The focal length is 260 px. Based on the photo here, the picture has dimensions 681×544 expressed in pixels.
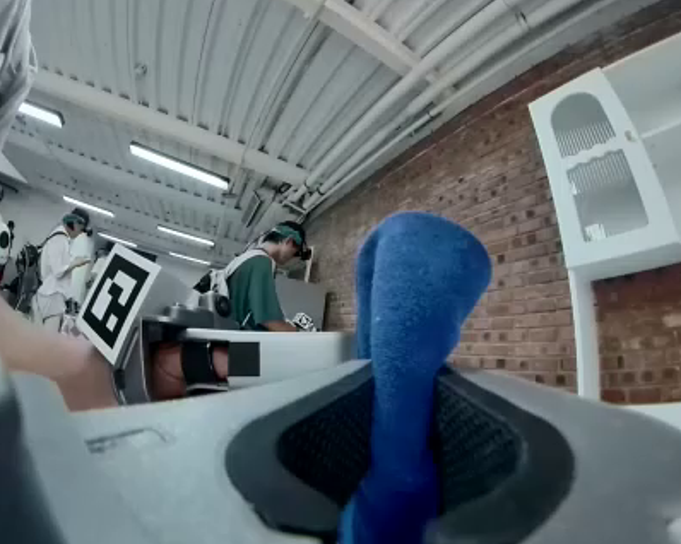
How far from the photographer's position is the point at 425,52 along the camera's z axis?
132.3 cm

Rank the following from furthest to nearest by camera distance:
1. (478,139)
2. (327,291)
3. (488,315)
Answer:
1. (327,291)
2. (478,139)
3. (488,315)

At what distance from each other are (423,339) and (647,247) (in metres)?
0.71

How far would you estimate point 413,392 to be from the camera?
3.70 inches

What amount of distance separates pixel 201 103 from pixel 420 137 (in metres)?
2.22

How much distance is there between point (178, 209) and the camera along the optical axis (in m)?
4.39

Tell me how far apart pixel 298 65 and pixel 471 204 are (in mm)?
1728

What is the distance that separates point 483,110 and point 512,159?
502 mm

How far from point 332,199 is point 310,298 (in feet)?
4.21

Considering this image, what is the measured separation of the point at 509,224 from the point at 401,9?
1.53m

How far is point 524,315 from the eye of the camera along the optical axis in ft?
2.92

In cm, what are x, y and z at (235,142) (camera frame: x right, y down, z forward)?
(-124.6, -139.5, 270.3)

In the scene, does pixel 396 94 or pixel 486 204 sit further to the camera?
pixel 396 94

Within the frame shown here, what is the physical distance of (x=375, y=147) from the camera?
6.388 ft

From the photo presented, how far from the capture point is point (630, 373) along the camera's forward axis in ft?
1.61

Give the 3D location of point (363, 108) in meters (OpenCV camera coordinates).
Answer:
(0.146, -1.422, 1.989)

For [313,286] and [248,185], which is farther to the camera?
[248,185]

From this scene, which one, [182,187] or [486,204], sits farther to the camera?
[182,187]

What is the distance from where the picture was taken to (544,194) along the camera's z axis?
33.72 inches

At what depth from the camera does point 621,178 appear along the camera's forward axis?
0.39 meters

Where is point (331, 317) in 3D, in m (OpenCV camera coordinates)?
(-0.092, 0.421, 2.455)

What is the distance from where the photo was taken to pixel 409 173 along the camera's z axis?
1.81m

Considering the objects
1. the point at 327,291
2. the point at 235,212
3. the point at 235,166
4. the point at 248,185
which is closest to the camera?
the point at 327,291
